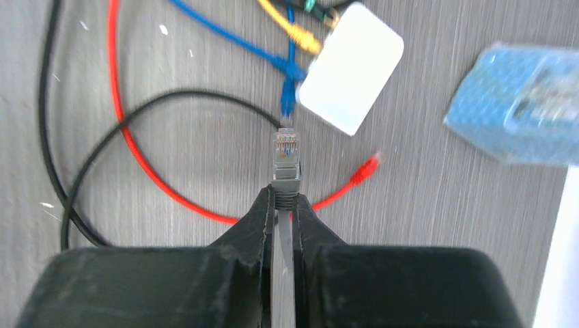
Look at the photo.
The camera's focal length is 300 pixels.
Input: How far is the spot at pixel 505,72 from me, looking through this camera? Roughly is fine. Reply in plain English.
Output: The spot at pixel 505,72 sits about 290 mm away.
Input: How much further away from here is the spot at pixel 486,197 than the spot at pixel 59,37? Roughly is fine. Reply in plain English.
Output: Approximately 133 mm.
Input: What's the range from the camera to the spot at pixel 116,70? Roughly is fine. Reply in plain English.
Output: About 244 mm.
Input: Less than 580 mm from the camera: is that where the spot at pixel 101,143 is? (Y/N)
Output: Y
